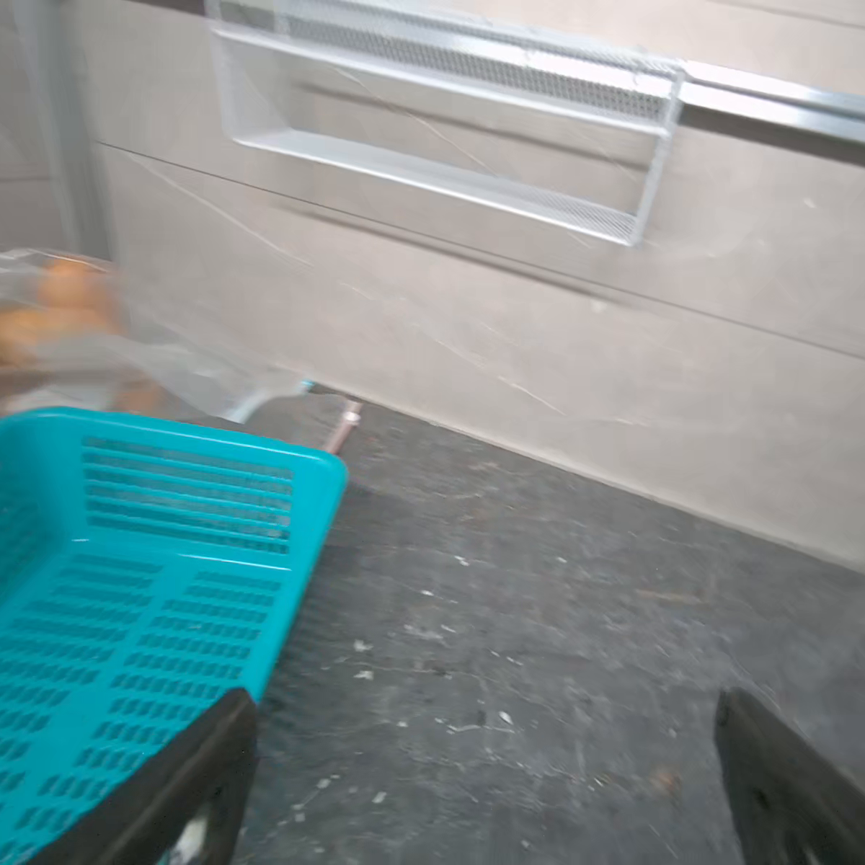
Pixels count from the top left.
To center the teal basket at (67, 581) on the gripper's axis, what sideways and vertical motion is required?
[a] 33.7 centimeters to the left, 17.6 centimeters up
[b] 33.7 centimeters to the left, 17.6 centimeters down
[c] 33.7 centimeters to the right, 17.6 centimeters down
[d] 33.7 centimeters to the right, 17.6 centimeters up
[b]
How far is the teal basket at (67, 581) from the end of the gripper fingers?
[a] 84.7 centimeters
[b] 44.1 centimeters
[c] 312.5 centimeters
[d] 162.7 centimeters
[b]
